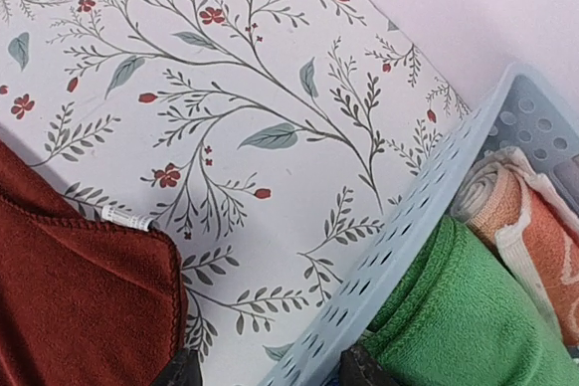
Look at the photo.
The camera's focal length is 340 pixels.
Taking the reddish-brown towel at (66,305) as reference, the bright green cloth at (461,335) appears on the right side in the photo.
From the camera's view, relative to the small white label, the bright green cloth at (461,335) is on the right.
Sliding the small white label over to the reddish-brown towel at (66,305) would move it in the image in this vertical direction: down.
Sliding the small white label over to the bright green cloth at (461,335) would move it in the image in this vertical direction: down.
